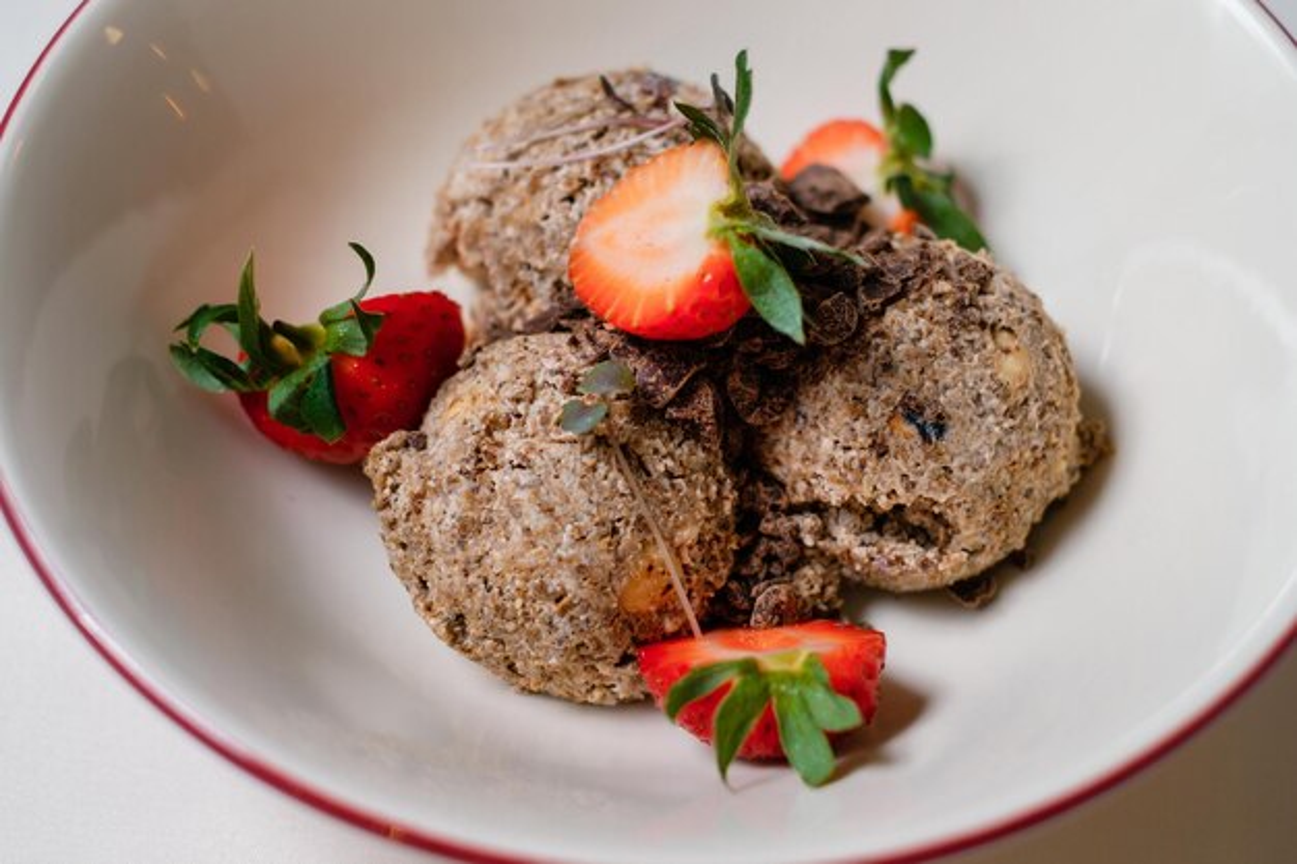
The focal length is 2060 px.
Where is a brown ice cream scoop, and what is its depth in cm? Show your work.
Pixel: (548, 525)
Endpoints: (427, 421), (680, 632)
Apparent size = sqrt((680 - 427)^2 + (632 - 421)^2) = 329 px
Actual size ≈ 5.0 cm
Depth = focal length * actual size / apparent size = 2060 * 5.0 / 329 = 31.3 cm
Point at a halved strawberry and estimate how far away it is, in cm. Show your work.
Pixel: (769, 688)
Endpoints: (649, 688), (877, 688)
Apparent size = 877 - 649 = 228 px
Actual size ≈ 3.3 cm
Depth = focal length * actual size / apparent size = 2060 * 3.3 / 228 = 29.8 cm
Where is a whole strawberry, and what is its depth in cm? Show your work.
Pixel: (328, 365)
Endpoints: (177, 367), (454, 363)
Apparent size = sqrt((454 - 177)^2 + (367 - 363)^2) = 277 px
Actual size ≈ 4.5 cm
Depth = focal length * actual size / apparent size = 2060 * 4.5 / 277 = 33.5 cm
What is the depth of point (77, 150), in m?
0.336
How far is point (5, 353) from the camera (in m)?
0.311
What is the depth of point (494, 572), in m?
0.309
